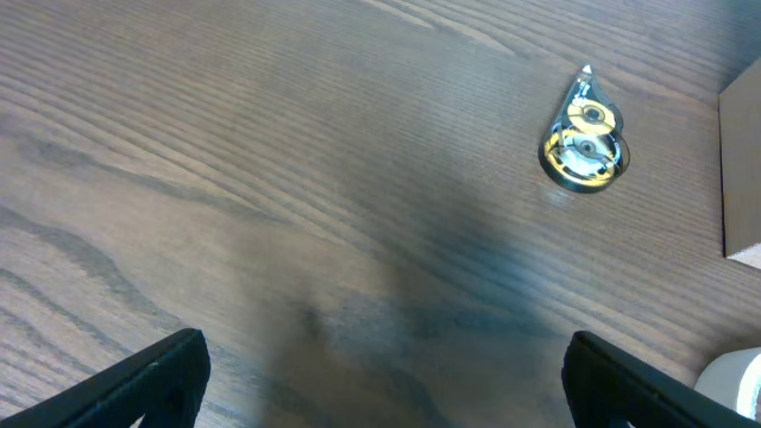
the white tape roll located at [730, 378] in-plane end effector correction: 5.6 inches to the right, then 2.2 inches down.
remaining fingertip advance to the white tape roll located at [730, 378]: 1.6 inches.
